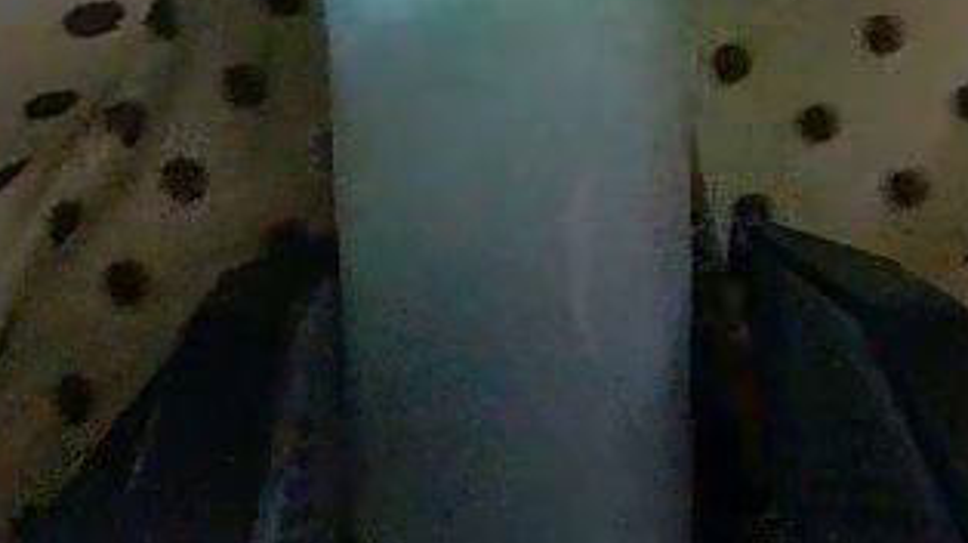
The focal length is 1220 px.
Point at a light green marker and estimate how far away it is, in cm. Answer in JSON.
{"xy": [513, 47], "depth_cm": 8.2}
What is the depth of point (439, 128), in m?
0.083
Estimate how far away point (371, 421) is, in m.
0.089
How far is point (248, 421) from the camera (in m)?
0.073
